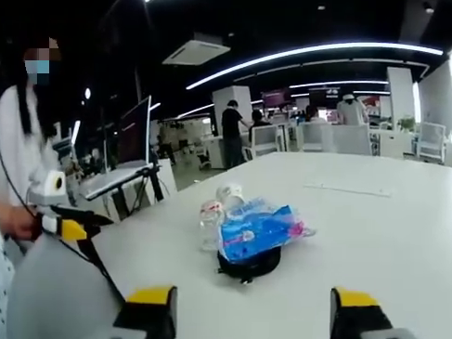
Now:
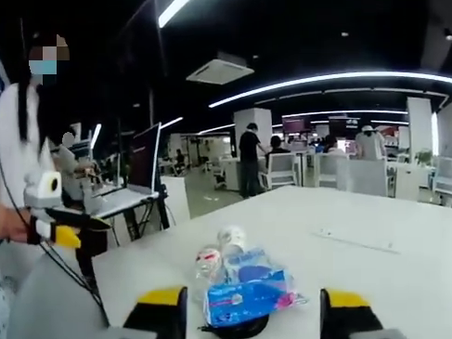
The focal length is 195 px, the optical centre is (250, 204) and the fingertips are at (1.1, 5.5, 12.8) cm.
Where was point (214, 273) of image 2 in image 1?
[220, 222]
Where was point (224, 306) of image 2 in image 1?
[236, 244]
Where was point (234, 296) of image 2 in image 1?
[245, 233]
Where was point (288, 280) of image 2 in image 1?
[294, 213]
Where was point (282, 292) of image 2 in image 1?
[291, 223]
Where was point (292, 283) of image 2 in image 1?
[298, 217]
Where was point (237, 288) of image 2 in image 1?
[247, 224]
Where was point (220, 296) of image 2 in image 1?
[232, 233]
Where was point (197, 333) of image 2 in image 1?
[211, 278]
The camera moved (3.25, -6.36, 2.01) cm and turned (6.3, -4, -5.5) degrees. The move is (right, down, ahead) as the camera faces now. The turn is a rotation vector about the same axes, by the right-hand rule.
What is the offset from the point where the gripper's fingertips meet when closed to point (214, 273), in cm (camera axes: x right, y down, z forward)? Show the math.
In image 1: (220, 222)
Lens distortion: too large to triangulate
Depth by eye ≈ 36.8 cm
Right of the camera ≈ -7.1 cm
Down from the camera ≈ 13.7 cm
Offset = (right, down, depth) - fingertips = (-7.1, 13.7, 36.8) - (1.1, 5.5, 12.8) = (-8.2, 8.2, 24.0) cm
Would closing now pinch that exact spot? no
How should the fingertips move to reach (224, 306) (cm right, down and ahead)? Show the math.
In image 1: (236, 244)
Lens distortion: too large to triangulate
Depth by eye ≈ 26.2 cm
Right of the camera ≈ -3.9 cm
Down from the camera ≈ 15.3 cm
Offset = (right, down, depth) - fingertips = (-3.9, 15.3, 26.2) - (1.1, 5.5, 12.8) = (-5.0, 9.8, 13.4) cm
Would closing now pinch that exact spot? no
